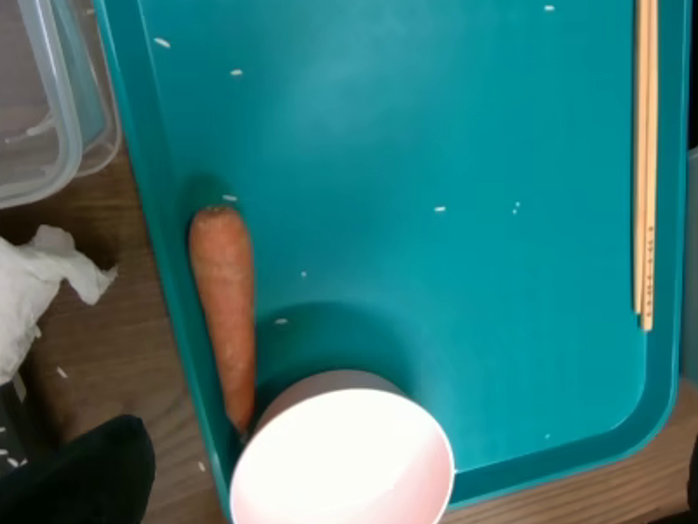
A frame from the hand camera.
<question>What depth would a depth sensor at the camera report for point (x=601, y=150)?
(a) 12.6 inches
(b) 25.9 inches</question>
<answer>(a) 12.6 inches</answer>
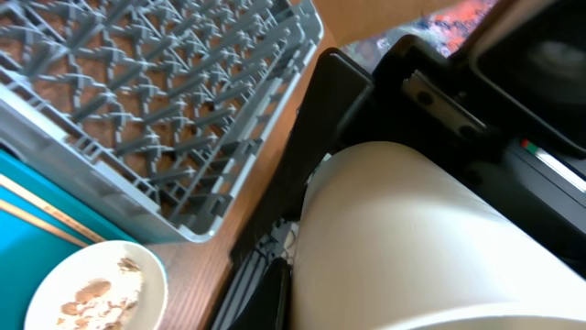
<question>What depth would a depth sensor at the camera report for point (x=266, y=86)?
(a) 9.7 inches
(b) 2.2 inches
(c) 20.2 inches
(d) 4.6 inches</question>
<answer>(c) 20.2 inches</answer>
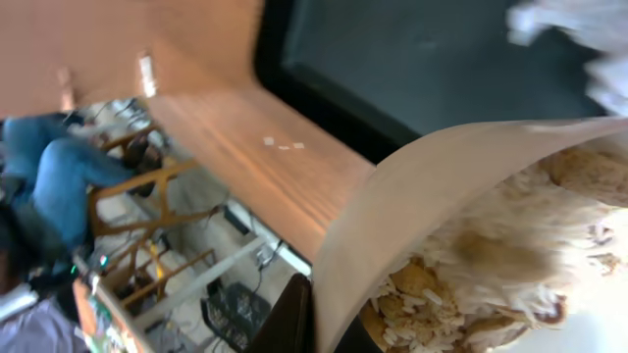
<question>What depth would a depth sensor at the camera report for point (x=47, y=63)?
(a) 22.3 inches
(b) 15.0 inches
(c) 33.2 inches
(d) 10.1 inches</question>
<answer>(b) 15.0 inches</answer>
